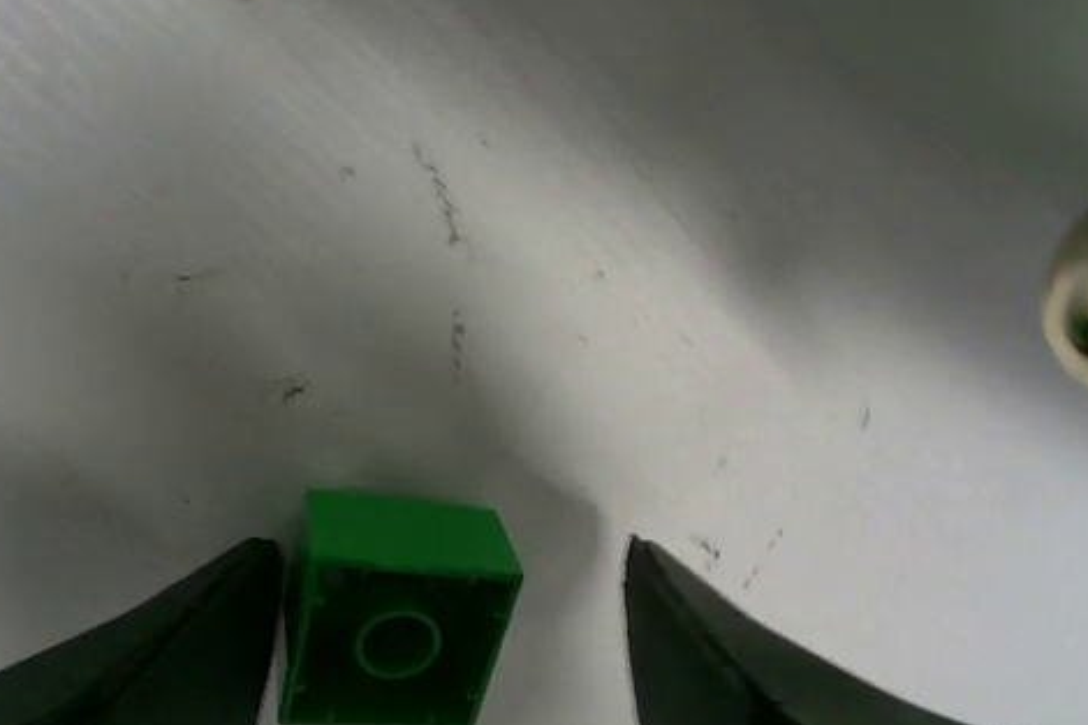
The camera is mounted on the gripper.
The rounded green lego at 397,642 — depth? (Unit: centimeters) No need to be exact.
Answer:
Around 14 cm
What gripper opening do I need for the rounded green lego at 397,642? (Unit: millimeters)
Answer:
Around 13 mm
